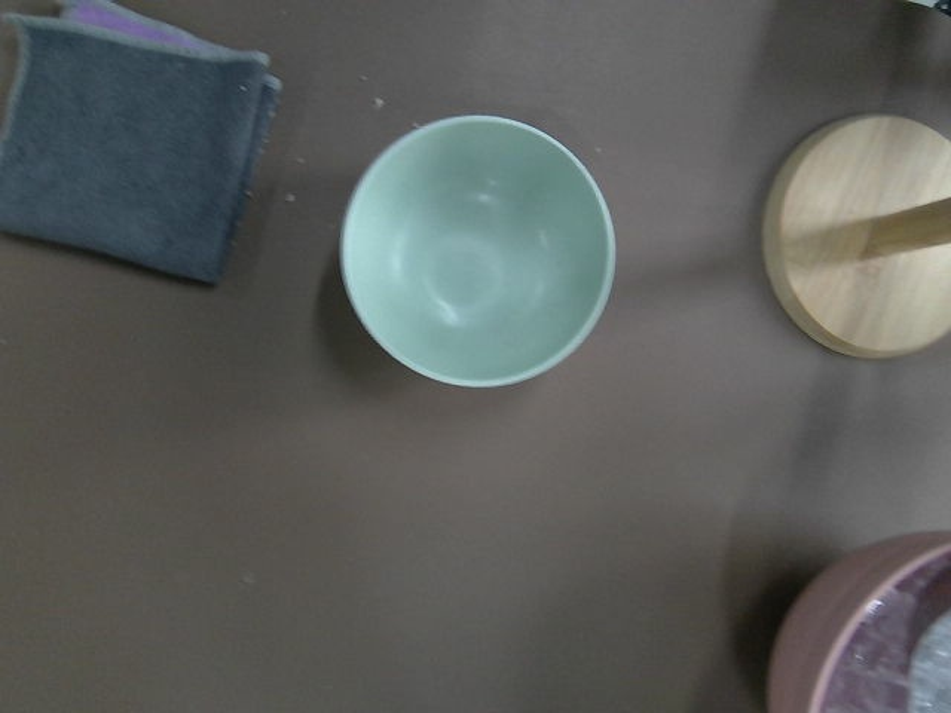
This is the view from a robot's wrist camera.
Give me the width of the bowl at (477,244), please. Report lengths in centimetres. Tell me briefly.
Edge to edge, the bowl at (477,244) spans 13.5 cm.

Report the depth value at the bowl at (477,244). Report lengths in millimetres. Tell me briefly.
Seen from the camera, the bowl at (477,244) lies at a depth of 388 mm.

